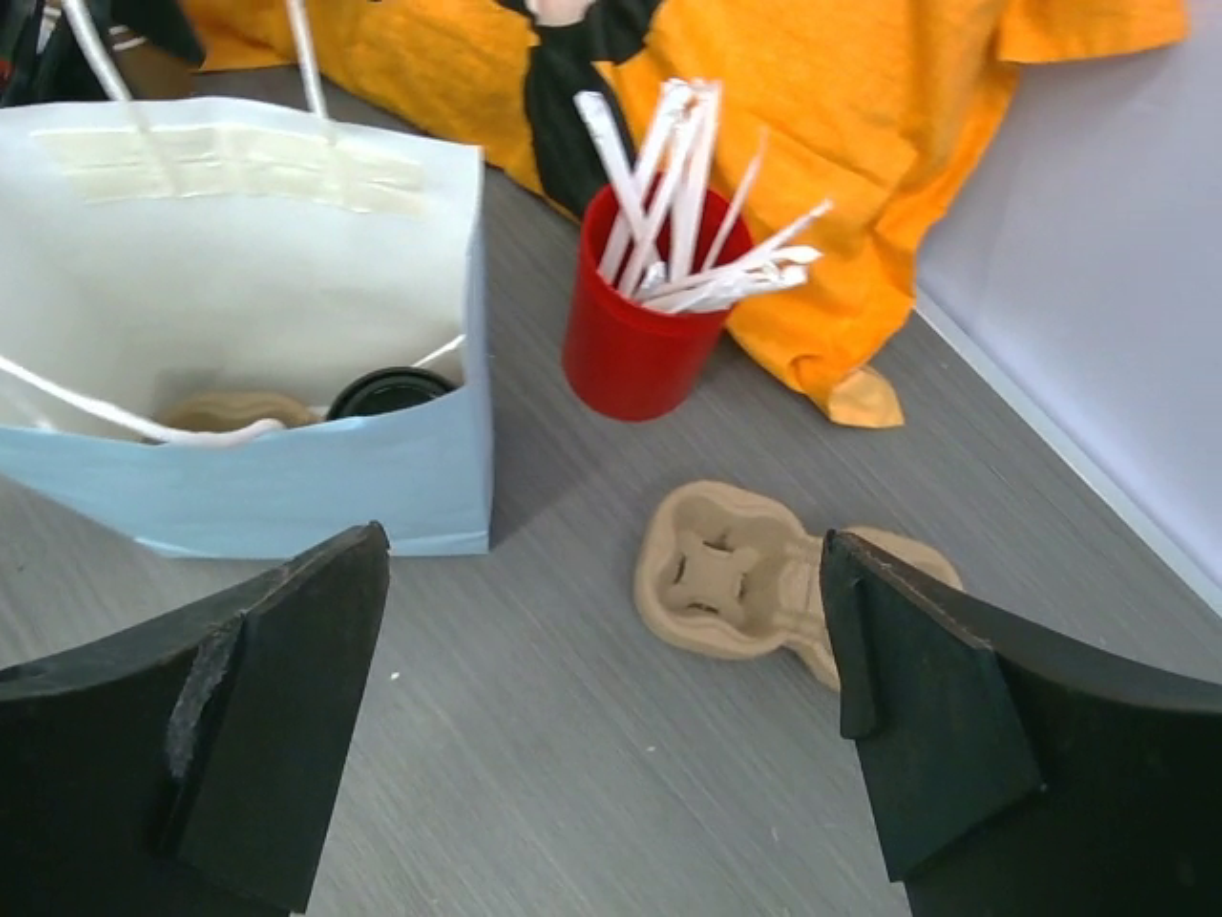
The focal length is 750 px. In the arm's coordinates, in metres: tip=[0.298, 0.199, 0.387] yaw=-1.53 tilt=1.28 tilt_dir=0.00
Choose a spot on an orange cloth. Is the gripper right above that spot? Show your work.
Orange cloth: at (881, 100)
Spot straight below the gripper: (522, 704)
Offset right in the image ≈ 0.195 m
Offset up in the image ≈ 0.346 m
Image right, in the arm's axes = (cos(yaw), sin(yaw)) = (cos(-1.53), sin(-1.53)) = (0.041, -0.999)
Image up, in the arm's axes = (-sin(yaw), cos(yaw)) = (0.999, 0.041)
Move = offset right × image right + offset up × image up = 0.195 × (0.041, -0.999) + 0.346 × (0.999, 0.041) = (0.354, -0.181) m
New position = tip + move = (0.298, 0.199) + (0.354, -0.181) = (0.652, 0.018) m
Distance to move = √(0.354² + (-0.181)²) = 0.398 m
Lined up (within 0.02 m)? 0.398 ≥ 0.02, so no
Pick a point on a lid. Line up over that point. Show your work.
Lid: at (401, 386)
Spot straight below the gripper: (522, 704)
Offset right in the image ≈ -0.080 m
Offset up in the image ≈ 0.154 m
Image right, in the arm's axes = (cos(yaw), sin(yaw)) = (cos(-1.53), sin(-1.53)) = (0.041, -0.999)
Image up, in the arm's axes = (-sin(yaw), cos(yaw)) = (0.999, 0.041)
Move = offset right × image right + offset up × image up = -0.080 × (0.041, -0.999) + 0.154 × (0.999, 0.041) = (0.151, 0.086) m
New position = tip + move = (0.298, 0.199) + (0.151, 0.086) = (0.449, 0.285) m
Distance to move = √(0.151² + 0.086²) = 0.174 m
Lined up before the move (within 0.02 m)? 0.174 ≥ 0.02, so no
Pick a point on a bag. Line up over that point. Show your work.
Bag: at (197, 247)
Spot straight below the gripper: (522, 704)
Offset right in the image ≈ -0.183 m
Offset up in the image ≈ 0.202 m
Image right, in the arm's axes = (cos(yaw), sin(yaw)) = (cos(-1.53), sin(-1.53)) = (0.041, -0.999)
Image up, in the arm's axes = (-sin(yaw), cos(yaw)) = (0.999, 0.041)
Move = offset right × image right + offset up × image up = -0.183 × (0.041, -0.999) + 0.202 × (0.999, 0.041) = (0.194, 0.191) m
New position = tip + move = (0.298, 0.199) + (0.194, 0.191) = (0.492, 0.390) m
Distance to move = √(0.194² + 0.191²) = 0.272 m
Lined up before the move (within 0.02 m)? 0.272 ≥ 0.02, so no
